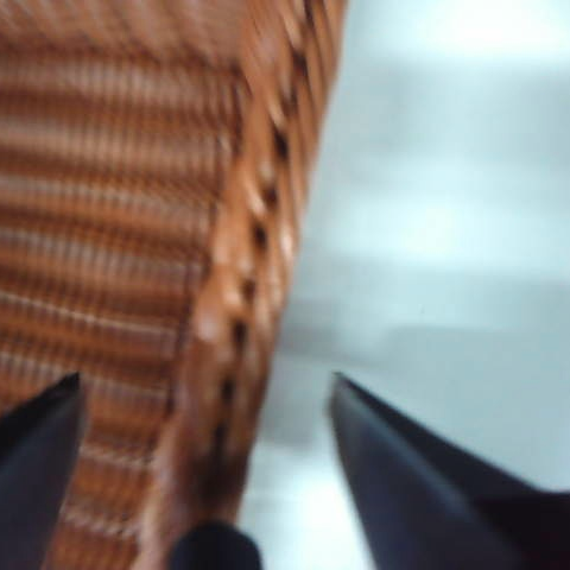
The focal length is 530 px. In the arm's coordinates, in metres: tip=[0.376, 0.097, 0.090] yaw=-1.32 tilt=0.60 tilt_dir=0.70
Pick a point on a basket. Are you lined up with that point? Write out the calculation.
Basket: at (234, 272)
Spot straight below the gripper: (212, 412)
Offset right in the picture ~ 0.005 m
Offset up in the picture ~ 0.032 m
Picture right, in the arm's axes = (cos(yaw), sin(yaw)) = (cos(-1.32), sin(-1.32)) = (0.248, -0.969)
Picture up, in the arm's axes = (-sin(yaw), cos(yaw)) = (0.969, 0.248)
Move = offset right * picture right + offset up * picture up = 0.005 * (0.248, -0.969) + 0.032 * (0.969, 0.248) = (0.032, 0.003) m
New position = tip + move = (0.376, 0.097) + (0.032, 0.003) = (0.408, 0.100) m
Distance to move = sqrt(0.032**2 + 0.003**2) = 0.032 m
Lined up (within 0.02 m)? 0.032 >= 0.02, so no
